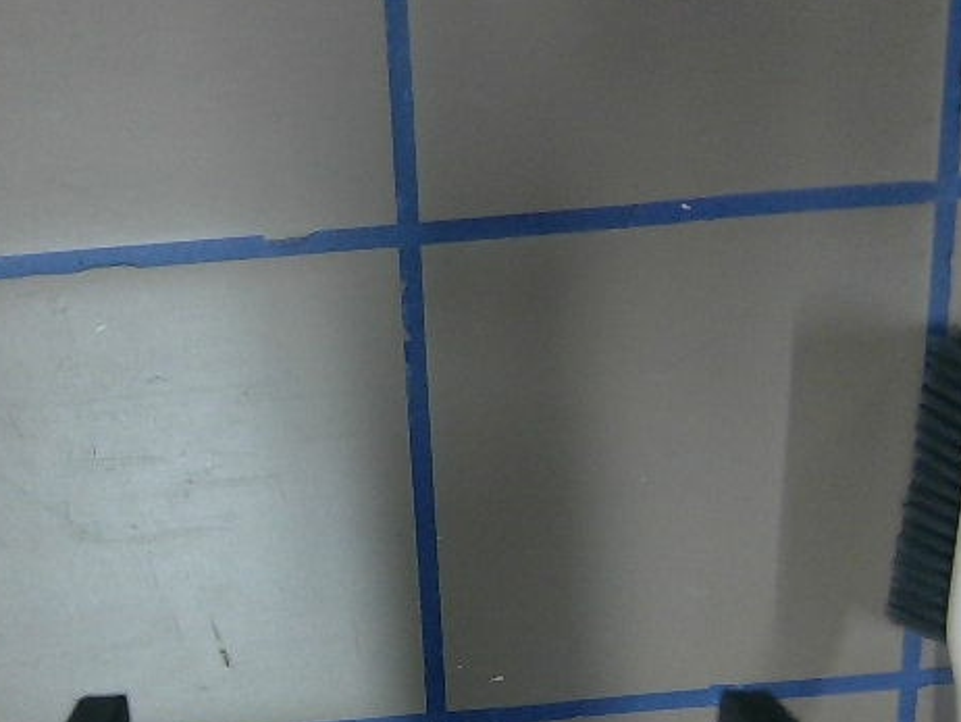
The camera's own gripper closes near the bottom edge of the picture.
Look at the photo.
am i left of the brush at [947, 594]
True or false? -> True.
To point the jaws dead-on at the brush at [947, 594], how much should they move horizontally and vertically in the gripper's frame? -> Right by 27.1 cm, down by 8.7 cm.
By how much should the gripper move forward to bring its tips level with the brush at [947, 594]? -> 31.0 cm.
